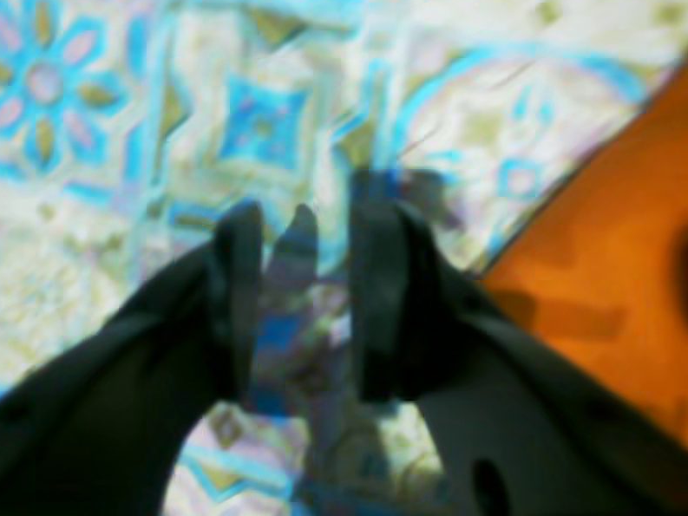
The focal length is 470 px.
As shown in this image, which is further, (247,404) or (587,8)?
(247,404)

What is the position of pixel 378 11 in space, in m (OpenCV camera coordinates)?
(0.011, -0.082, 0.158)

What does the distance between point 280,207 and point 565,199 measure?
9.6 cm

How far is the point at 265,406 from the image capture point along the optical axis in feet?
0.630

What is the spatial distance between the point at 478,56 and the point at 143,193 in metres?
0.133

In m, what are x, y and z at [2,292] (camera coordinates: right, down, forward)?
(-0.156, 0.016, 0.207)

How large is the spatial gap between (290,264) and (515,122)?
9.2 centimetres

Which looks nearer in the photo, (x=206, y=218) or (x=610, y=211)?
(x=610, y=211)

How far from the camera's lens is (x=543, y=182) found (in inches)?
6.22

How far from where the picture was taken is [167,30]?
0.564 feet

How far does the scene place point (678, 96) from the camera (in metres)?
0.145

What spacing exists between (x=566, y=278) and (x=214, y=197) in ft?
0.410

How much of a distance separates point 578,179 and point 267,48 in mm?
113

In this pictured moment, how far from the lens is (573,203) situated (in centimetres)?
14.8

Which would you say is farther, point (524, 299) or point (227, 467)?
point (227, 467)

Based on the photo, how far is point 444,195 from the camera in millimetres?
164

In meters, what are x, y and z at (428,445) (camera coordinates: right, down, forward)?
(0.032, 0.072, 0.182)

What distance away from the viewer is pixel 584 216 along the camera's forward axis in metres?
0.143

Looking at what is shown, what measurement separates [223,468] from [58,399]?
159 millimetres

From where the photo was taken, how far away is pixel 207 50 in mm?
171

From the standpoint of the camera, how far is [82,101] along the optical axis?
183mm
